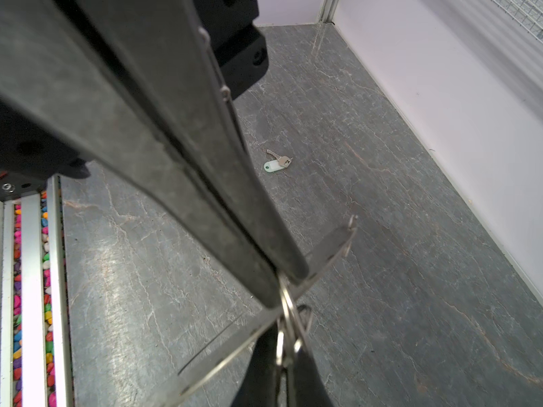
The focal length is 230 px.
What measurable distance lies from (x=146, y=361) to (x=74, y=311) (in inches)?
4.28

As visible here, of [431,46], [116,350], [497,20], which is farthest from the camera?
[431,46]

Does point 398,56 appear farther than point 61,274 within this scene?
Yes

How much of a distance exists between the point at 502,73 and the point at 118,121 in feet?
2.004

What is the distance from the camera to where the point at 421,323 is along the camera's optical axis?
14.21 inches

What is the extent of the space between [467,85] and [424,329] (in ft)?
1.482

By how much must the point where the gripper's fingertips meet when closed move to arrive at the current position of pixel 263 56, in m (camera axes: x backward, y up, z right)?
(-0.005, 0.109, -0.006)

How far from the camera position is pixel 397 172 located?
48.0cm

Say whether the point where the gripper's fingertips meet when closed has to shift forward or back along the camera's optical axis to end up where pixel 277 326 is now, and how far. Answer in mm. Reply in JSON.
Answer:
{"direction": "back", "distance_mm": 19}

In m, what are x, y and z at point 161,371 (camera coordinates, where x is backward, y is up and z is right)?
(-0.289, -0.191, -0.133)

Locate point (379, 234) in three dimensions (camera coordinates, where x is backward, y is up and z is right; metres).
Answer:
(-0.412, -0.052, 0.197)

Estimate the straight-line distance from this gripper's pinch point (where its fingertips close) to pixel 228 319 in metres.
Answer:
0.255

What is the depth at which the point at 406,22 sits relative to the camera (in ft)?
1.700

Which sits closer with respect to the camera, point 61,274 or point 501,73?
point 61,274

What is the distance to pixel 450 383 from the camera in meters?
0.333

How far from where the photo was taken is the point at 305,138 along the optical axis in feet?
1.567

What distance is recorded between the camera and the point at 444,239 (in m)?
0.430

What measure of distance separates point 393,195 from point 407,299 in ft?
0.597

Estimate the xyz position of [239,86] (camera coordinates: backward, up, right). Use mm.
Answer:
(-105, 51, -14)

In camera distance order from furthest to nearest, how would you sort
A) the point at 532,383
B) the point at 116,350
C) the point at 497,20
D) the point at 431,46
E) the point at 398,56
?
the point at 398,56
the point at 431,46
the point at 497,20
the point at 532,383
the point at 116,350

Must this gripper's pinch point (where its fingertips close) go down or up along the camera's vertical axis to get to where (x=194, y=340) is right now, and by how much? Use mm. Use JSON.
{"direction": "down", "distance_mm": 119}

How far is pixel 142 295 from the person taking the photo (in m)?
0.318

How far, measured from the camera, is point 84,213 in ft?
1.146

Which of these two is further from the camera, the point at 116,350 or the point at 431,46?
the point at 431,46

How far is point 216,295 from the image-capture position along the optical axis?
1.087 feet

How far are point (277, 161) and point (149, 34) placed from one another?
40.0 cm

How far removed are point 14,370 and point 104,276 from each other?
114 mm
